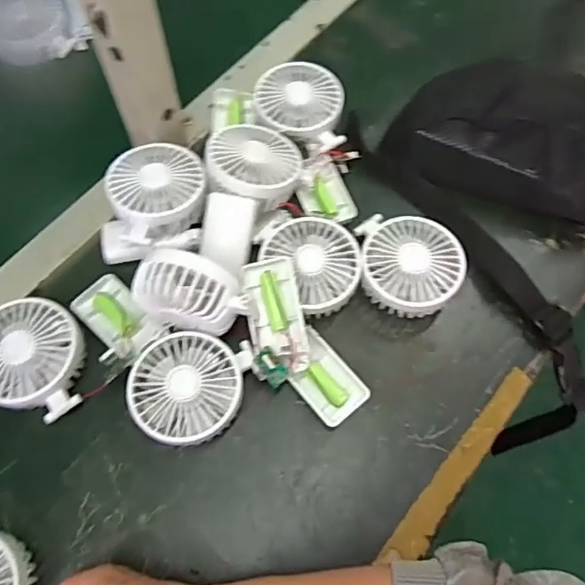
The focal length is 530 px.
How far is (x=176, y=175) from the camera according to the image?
47.9 centimetres

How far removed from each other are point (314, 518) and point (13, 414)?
0.260 metres

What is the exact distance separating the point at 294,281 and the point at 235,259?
6.8 cm

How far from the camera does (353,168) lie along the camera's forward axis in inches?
21.30

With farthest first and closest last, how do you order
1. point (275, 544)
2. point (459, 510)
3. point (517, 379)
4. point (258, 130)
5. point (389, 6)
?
point (459, 510)
point (389, 6)
point (258, 130)
point (517, 379)
point (275, 544)

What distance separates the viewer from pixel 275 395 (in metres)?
0.453

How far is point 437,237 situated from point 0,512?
424 mm

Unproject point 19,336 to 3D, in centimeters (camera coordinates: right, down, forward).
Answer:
(-22.4, 3.6, 43.6)

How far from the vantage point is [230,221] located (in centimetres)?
47.4

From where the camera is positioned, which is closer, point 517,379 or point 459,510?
point 517,379

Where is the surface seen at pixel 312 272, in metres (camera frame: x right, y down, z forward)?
(0.017, -0.017, 0.460)

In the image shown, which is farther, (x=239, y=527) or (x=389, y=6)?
(x=389, y=6)

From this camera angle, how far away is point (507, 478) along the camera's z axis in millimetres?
1082

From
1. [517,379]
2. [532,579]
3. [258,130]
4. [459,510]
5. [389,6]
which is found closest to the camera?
[532,579]

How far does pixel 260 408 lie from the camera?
0.450 metres

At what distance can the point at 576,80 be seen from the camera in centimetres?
54.5

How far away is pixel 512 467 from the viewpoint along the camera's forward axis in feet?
3.590

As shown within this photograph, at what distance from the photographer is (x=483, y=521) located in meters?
1.028

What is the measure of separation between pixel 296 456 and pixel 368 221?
0.221 m

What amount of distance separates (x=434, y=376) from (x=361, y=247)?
0.129 metres

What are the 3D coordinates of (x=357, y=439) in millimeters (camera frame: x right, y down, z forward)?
(53, 121, 438)

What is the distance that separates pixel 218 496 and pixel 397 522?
14.2 centimetres

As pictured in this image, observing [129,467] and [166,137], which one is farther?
[166,137]
